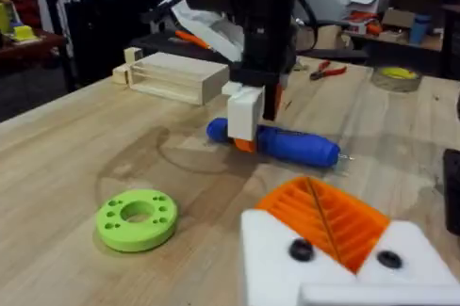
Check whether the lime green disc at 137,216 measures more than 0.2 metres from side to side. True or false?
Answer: False
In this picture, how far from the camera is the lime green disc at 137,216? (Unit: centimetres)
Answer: Around 40.6 centimetres.
